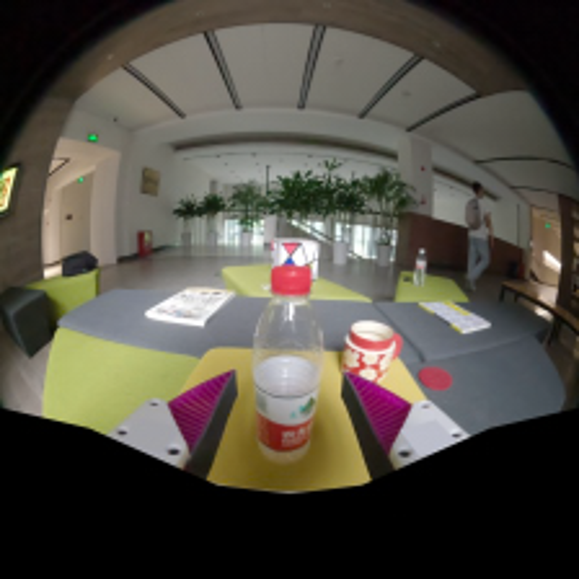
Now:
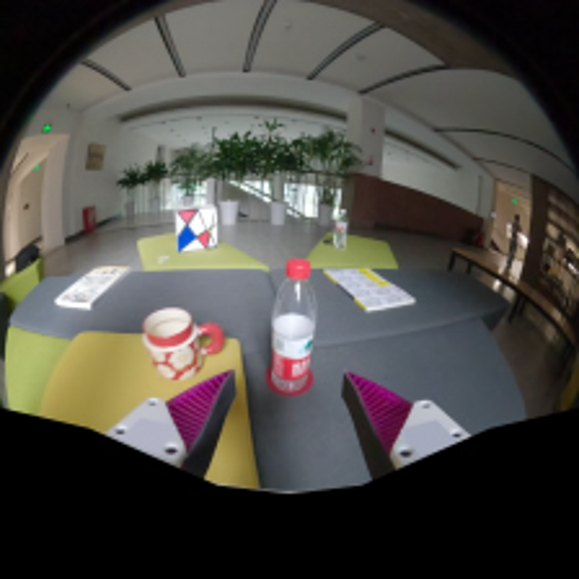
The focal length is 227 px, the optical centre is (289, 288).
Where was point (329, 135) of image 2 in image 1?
[384, 175]
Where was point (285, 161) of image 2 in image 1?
[345, 202]
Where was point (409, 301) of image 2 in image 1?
[487, 325]
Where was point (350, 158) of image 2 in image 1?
[405, 198]
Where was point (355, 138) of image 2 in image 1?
[407, 177]
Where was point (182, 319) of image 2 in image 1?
[375, 329]
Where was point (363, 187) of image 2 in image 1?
[417, 227]
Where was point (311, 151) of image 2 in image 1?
[368, 191]
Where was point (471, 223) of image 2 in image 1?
[513, 255]
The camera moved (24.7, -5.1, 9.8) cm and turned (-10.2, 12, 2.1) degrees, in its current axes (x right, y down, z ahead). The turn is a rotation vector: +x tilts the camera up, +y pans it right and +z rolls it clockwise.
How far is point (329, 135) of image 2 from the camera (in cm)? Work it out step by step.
Match in image 1: (384, 175)
Lens distortion: too large to triangulate
Depth by eye ≈ 342.1 cm
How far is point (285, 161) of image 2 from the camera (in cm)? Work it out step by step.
Match in image 1: (345, 202)
Lens distortion: too large to triangulate
Depth by eye ≈ 352.6 cm
